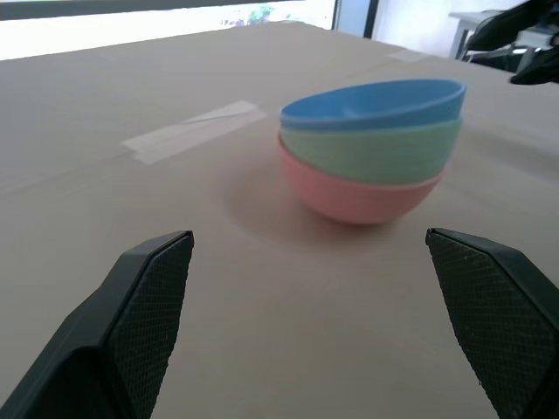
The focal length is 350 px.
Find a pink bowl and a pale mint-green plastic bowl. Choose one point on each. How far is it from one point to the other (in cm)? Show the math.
Pink bowl: at (313, 182), depth ≈ 24.7 cm
Pale mint-green plastic bowl: at (403, 156), depth ≈ 21.8 cm
Gap in the image plane ≈ 5.6 cm
Depth gap = 24.7 − 21.8 = 2.9 cm
Straight-line distance = √(gap in the image plane² + depth gap²) = √(5.6² + 2.9²) = 6.3 cm
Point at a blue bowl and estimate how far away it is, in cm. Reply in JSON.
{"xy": [438, 108], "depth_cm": 21.2}
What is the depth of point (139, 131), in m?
0.390
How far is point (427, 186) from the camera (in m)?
0.238
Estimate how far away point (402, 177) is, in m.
0.227
